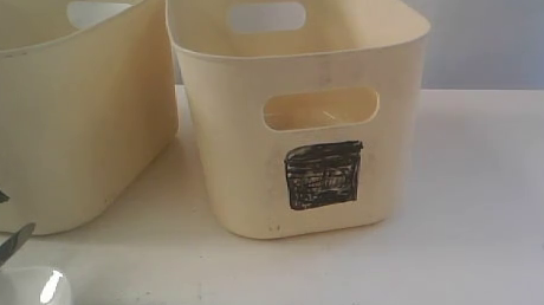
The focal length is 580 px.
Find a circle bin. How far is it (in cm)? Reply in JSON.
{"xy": [302, 67], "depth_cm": 36.5}
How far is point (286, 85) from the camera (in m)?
0.37
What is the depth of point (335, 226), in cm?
46.0
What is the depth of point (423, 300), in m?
0.39
